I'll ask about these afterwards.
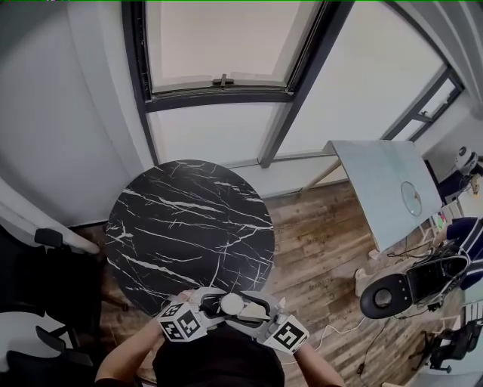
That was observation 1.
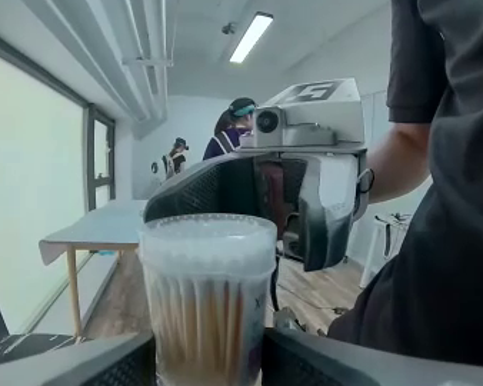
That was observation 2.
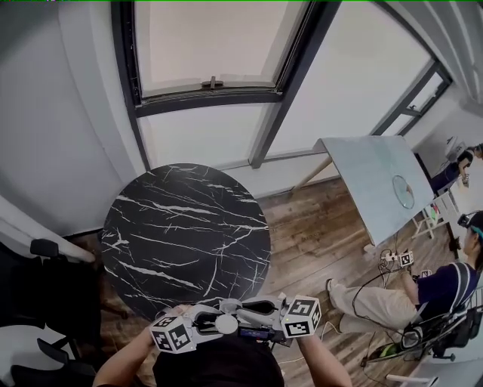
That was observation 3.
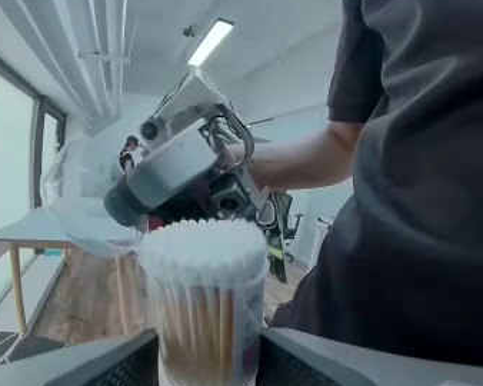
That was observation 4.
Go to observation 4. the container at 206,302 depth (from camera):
64 millimetres.
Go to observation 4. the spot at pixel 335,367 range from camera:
49 millimetres.
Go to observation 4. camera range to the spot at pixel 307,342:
66 millimetres.
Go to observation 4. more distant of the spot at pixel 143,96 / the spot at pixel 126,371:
The spot at pixel 143,96.
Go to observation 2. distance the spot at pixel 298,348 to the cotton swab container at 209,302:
43 millimetres.
